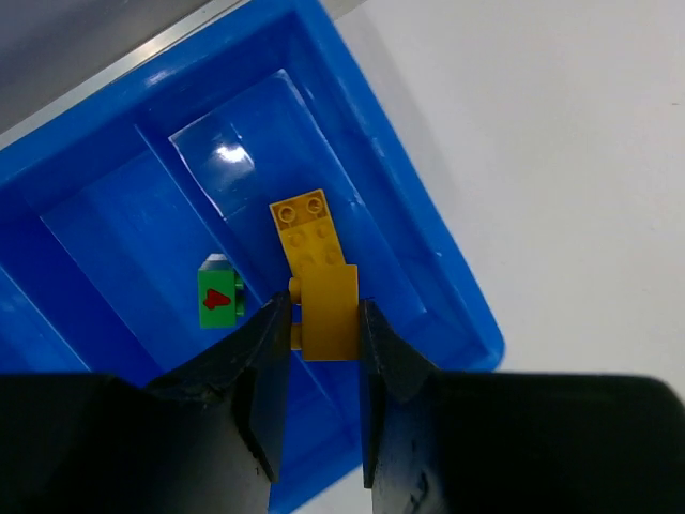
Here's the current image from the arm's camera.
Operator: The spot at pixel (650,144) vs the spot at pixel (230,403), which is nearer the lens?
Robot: spot at pixel (230,403)
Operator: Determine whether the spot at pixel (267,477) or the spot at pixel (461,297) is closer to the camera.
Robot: spot at pixel (267,477)
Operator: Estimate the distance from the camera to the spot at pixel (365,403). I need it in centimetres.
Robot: 10
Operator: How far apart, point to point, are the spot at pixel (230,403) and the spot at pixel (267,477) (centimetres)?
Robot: 4
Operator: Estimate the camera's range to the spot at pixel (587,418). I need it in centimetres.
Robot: 3
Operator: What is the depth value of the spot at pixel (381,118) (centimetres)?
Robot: 18
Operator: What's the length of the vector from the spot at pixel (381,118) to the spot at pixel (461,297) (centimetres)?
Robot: 9
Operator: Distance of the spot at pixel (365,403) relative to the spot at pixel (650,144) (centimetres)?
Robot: 32
